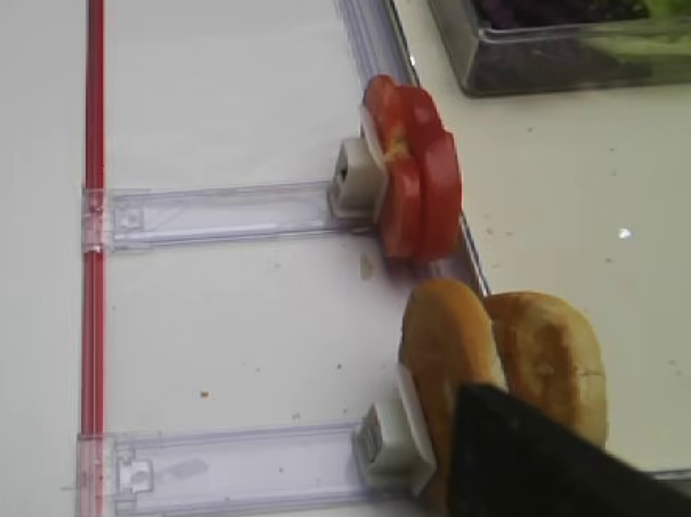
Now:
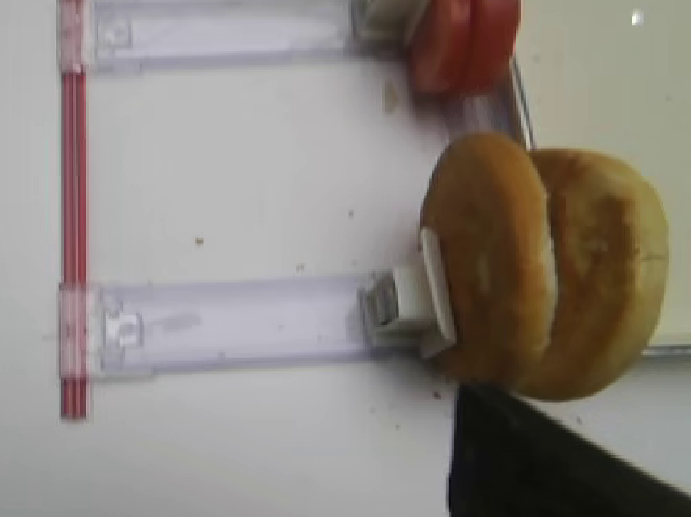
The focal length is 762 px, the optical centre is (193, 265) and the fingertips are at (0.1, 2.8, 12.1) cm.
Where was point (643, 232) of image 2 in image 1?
[579, 352]
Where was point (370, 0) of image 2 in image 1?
[341, 185]
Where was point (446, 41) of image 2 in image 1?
[403, 211]
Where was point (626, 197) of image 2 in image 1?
[561, 323]
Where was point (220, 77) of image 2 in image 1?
[219, 252]
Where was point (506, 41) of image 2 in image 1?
[453, 209]
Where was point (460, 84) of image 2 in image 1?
[421, 249]
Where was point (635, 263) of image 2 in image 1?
[576, 379]
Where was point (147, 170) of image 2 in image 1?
[158, 332]
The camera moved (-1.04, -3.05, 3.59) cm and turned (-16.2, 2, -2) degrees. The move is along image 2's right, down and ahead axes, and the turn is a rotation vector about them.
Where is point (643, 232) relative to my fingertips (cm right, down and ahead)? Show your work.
In image 1: (579, 352)
Lens distortion: small
Without the rotation = (579, 352) rotated by (16.2, -2, 2) degrees = (549, 148)
Disparity in x = 549 − 643 = -94 px
Pixels from centre = 549 − 193 = 356 px
Depth = (focal length × move right − pixels from centre × move ahead) / disparity = (762 × (-1.04) − 356 × 3.59) / (-94) = (-792.48 − 1278.04) / (-94) = -2070.52 / (-94) = 22.0 cm
Right of the camera ≈ 12.8 cm
Down from the camera ≈ -0.9 cm
Offset = (right, down, depth) − fingertips = (12.8, -0.9, 22.0) − (0.1, 2.8, 12.1) = (12.7, -3.7, 9.9) cm
Between the fingers? no
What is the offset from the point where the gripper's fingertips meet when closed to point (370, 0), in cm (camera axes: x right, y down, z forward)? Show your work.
In image 1: (341, 185)
Lens distortion: small
Without the rotation = (341, 185) rotated by (16.2, -2, 2) degrees = (330, -39)
Disparity in x = 330 − 370 = -40 px
Pixels from centre = 330 − 193 = 137 px
Depth = (focal length × move right − pixels from centre × move ahead) / disparity = (762 × (-1.04) − 137 × 3.59) / (-40) = (-792.48 − 491.83) / (-40) = -1284.31 / (-40) = 32.1 cm
Right of the camera = (x − centre x) × depth / focal length = (370 − 193) × 32.1 / 762 = 7.5 cm
Down from the camera = (y − centre y) × depth / focal length = (0 − 265) × 32.1 / 762 = -11.2 cm
Offset = (right, down, depth) − fingertips = (7.5, -11.2, 32.1) − (0.1, 2.8, 12.1) = (7.4, -14.0, 20.0) cm
Between the fingers? no
